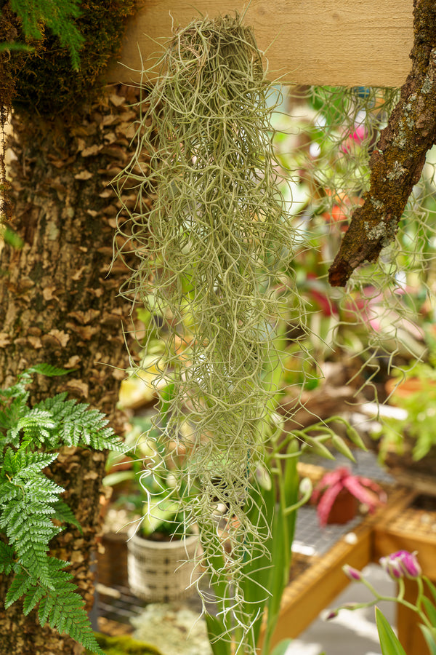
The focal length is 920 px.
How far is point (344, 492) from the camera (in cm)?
212.1
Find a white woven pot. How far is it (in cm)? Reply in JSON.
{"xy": [161, 568], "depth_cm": 185.1}
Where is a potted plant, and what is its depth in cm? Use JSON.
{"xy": [155, 514], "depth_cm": 193.1}
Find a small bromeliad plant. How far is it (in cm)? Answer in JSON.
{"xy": [347, 486], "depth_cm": 212.2}
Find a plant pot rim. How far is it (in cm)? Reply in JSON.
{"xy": [160, 544], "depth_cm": 185.8}
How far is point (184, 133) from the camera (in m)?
1.291
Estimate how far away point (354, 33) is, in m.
1.325
